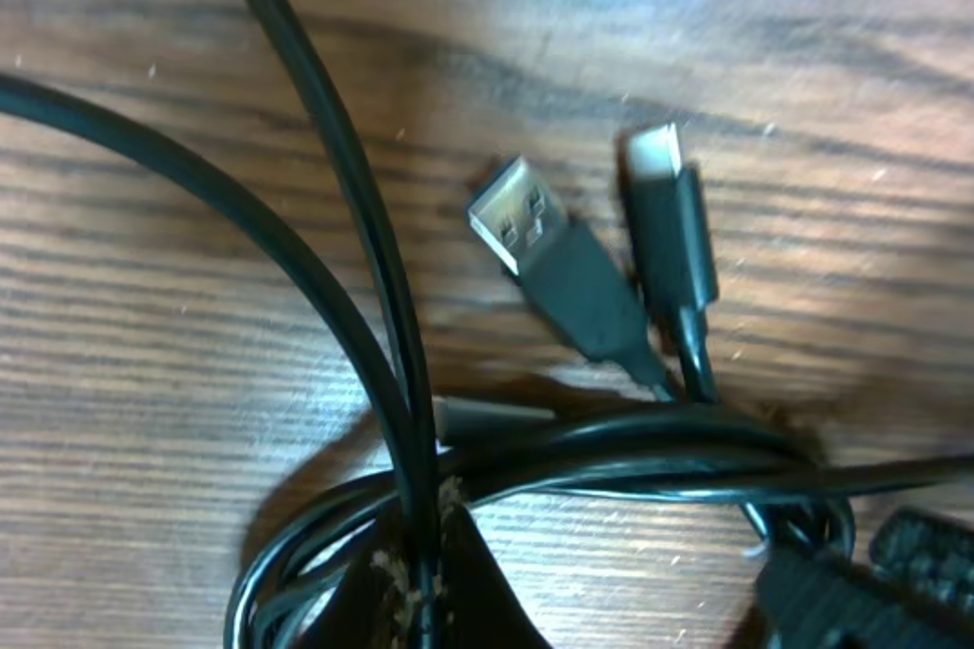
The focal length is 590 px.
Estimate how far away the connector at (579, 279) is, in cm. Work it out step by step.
Physical size ~ 1.4 cm
Edges: (539, 311), (608, 258)
Apparent size = sqrt((608 - 539)**2 + (311 - 258)**2) = 87 px
Depth = focal length * physical size / apparent size = 590 * 1.4 / 87 = 9.5 cm
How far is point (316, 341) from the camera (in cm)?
10.7
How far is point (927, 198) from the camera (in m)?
0.098
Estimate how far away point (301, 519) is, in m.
0.119
